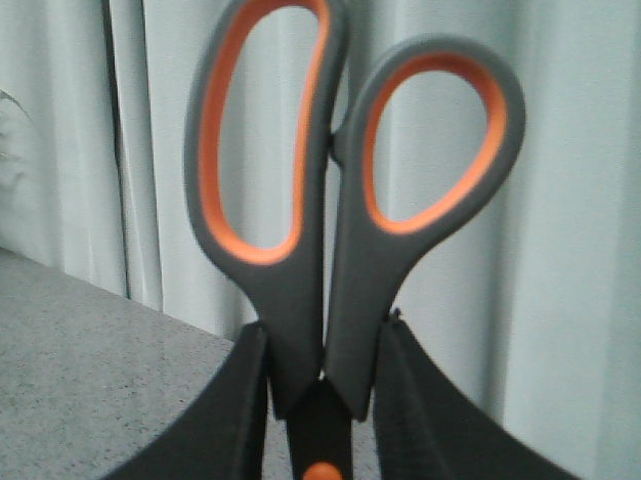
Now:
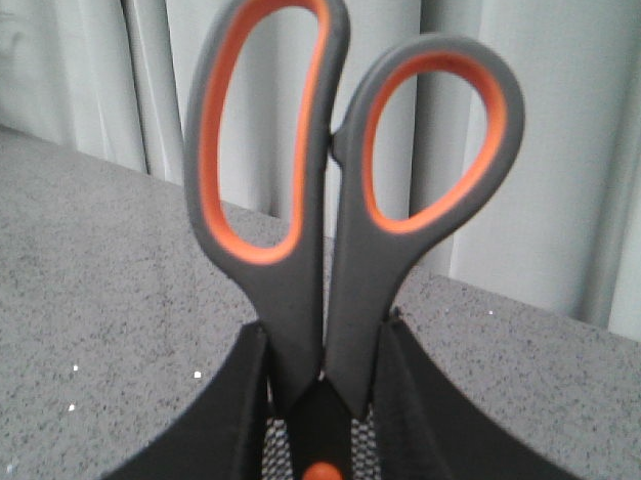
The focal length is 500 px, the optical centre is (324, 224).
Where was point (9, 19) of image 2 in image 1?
[13, 161]
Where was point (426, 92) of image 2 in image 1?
hidden
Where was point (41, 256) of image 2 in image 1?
[35, 383]
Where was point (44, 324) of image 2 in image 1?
[40, 448]
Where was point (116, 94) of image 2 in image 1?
[104, 230]
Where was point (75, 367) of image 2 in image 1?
out of view
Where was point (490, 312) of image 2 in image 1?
hidden
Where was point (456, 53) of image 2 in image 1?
moved
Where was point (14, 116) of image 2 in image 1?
[8, 235]
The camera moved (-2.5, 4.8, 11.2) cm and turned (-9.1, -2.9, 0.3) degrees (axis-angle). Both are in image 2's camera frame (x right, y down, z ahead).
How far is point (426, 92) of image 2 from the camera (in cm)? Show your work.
Same point in image 1: hidden, so can't triangulate
Depth ≈ 39.7 cm
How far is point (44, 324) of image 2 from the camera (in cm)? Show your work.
Same point in image 1: (40, 448)
Lens distortion: small
Without the rotation = (40, 448) rotated by (9.1, 2.9, -0.3) degrees = (88, 355)
Disparity in x = 88 - 44 = 44 px
Pixels from centre = 88 - 324 = -236 px
Depth = (focal length × move right - pixels from centre × move ahead) / disparity = (500 × (-2.5) - (-236) × 11.2) / 44 = (-1250 - (-2643.2)) / 44 = 1393.2 / 44 = 31.7 cm
